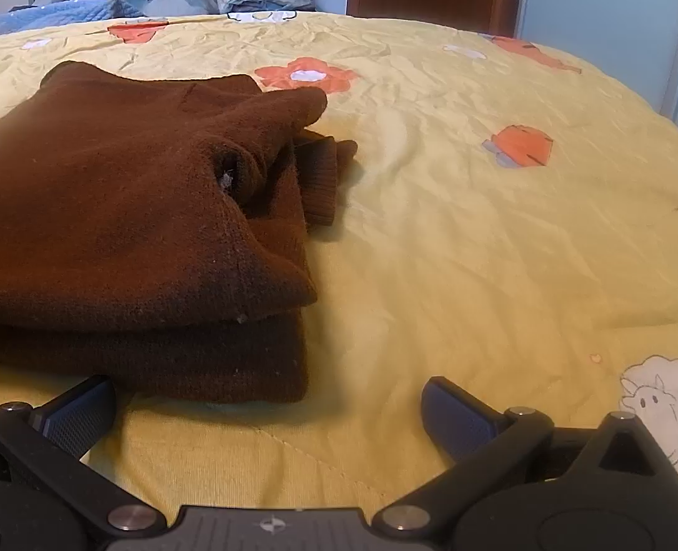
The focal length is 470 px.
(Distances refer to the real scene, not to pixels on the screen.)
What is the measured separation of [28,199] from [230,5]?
201.2 cm

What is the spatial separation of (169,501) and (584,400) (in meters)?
0.15

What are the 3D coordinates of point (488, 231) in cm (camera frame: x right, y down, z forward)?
(7.7, -2.2, 22.8)

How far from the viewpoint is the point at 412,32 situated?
2.016ft

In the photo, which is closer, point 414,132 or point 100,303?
point 100,303

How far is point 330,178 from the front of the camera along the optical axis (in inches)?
8.75

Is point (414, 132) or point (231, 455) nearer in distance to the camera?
point (231, 455)

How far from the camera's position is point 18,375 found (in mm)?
133

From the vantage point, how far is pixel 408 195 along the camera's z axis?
24.5 centimetres

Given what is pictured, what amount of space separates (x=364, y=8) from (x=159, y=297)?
2614 millimetres

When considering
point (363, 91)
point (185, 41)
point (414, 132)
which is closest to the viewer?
point (414, 132)

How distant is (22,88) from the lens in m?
0.35

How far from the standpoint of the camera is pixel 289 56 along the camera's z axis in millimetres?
448

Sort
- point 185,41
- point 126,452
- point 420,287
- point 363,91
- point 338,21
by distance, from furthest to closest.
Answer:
point 338,21 > point 185,41 > point 363,91 > point 420,287 > point 126,452

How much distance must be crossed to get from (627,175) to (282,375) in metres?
0.33

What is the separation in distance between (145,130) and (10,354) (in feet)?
0.36

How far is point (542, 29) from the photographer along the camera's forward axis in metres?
1.20

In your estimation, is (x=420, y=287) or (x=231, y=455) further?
(x=420, y=287)

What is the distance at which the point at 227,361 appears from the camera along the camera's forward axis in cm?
13.2

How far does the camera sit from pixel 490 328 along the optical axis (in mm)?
177

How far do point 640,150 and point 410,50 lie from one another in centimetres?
29.5

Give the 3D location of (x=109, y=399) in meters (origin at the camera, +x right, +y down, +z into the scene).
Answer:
(-0.067, 0.038, 0.122)

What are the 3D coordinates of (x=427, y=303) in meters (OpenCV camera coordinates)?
(0.036, 0.011, 0.184)
